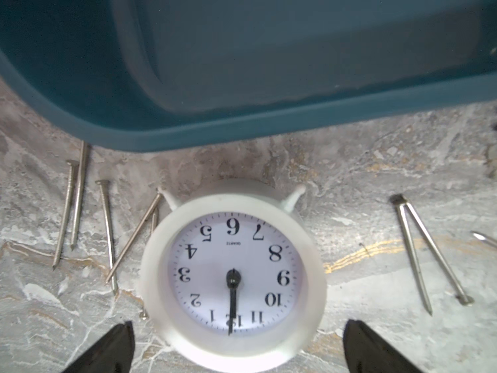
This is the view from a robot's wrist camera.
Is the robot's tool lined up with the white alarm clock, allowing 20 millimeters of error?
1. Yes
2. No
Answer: 1
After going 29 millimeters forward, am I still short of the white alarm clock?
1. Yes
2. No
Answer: 2
